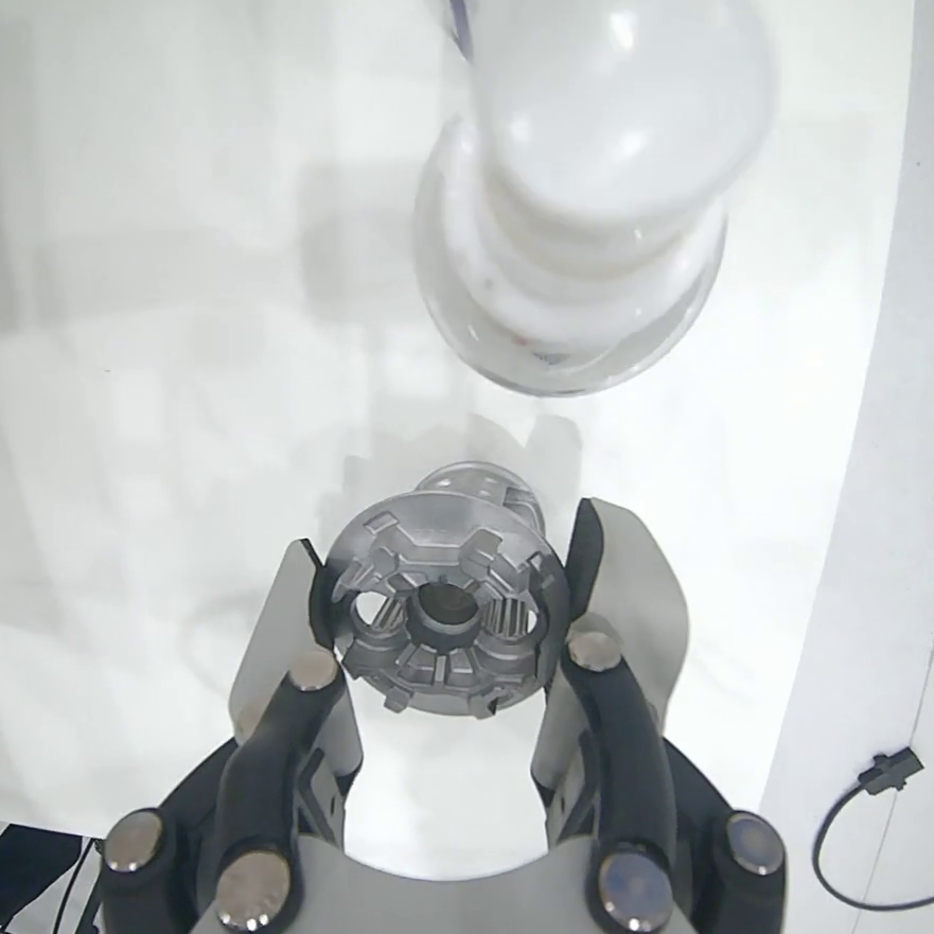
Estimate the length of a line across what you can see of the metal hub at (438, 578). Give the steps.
Physical span ≈ 5.5 cm
Opposite edges: (406, 493), (491, 715)
Span in the image = √((491 - 406)² + (715 - 493)²) = 238 px
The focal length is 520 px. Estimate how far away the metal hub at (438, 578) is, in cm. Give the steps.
Distance from the camera = focal length · physical span / span in the image = 520 · 5.5 / 238 = 12.0 cm
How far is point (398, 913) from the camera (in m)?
0.06
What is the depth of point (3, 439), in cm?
19.5
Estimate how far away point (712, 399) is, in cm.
15.7
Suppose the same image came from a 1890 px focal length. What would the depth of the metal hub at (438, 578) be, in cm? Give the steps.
Distance from the camera = focal length · physical span / span in the image = 1890 · 5.5 / 238 = 43.7 cm
